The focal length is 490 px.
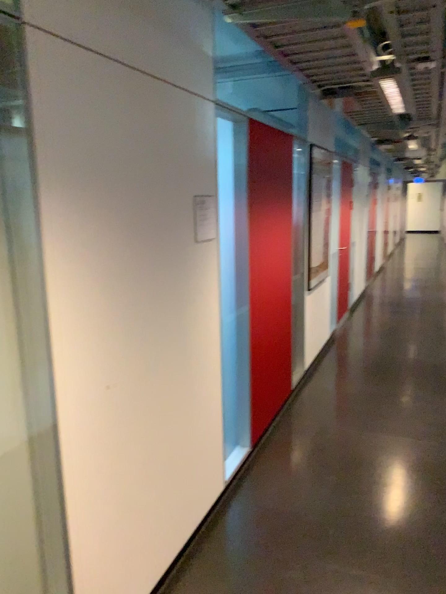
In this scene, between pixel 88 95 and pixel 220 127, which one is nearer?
pixel 88 95

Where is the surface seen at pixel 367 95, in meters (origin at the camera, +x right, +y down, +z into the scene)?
(0.92, -1.24, 3.12)

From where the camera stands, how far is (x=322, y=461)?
3164 millimetres

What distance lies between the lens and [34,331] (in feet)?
4.74

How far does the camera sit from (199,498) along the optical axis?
246cm

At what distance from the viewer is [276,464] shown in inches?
124

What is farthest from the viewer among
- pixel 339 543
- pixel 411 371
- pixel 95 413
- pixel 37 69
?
pixel 411 371

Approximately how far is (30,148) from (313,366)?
13.1ft

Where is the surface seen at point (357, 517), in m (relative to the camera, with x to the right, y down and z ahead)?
(0.72, 1.20, 2.60)

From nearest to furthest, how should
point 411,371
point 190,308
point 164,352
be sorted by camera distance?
1. point 164,352
2. point 190,308
3. point 411,371

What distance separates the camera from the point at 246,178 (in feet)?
9.41

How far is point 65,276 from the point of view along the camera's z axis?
147 centimetres

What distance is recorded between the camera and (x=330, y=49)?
215 centimetres

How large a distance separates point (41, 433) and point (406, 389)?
352 centimetres

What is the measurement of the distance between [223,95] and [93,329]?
2.27 meters

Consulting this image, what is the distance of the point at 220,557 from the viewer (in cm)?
233

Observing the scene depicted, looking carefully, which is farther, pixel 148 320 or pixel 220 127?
pixel 220 127

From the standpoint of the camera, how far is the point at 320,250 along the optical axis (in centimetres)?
482

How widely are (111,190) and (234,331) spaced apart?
1.39m

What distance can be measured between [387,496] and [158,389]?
5.27 feet

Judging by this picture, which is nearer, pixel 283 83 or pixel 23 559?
pixel 23 559

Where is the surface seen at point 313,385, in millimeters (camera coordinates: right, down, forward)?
(832, 862, 4477)

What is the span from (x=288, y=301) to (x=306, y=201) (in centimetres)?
94
